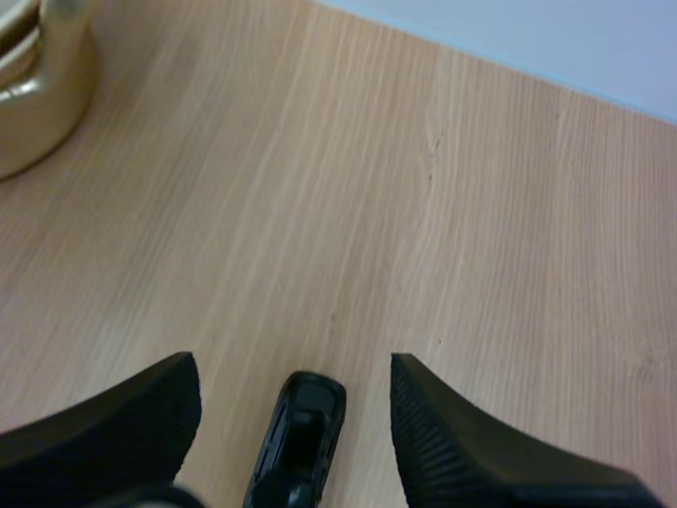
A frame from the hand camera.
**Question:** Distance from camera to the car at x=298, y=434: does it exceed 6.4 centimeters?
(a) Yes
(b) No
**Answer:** (a) Yes

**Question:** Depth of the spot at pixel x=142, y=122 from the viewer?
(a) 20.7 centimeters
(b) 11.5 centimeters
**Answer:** (a) 20.7 centimeters

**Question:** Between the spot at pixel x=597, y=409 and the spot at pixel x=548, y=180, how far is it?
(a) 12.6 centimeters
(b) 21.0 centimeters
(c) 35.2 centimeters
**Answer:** (a) 12.6 centimeters

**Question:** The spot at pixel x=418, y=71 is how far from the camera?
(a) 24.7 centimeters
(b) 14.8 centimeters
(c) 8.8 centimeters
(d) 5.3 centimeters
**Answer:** (a) 24.7 centimeters

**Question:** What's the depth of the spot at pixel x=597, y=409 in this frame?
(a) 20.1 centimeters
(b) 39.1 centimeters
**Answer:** (a) 20.1 centimeters

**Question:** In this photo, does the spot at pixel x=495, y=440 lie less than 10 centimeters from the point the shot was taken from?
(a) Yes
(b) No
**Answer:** (a) Yes

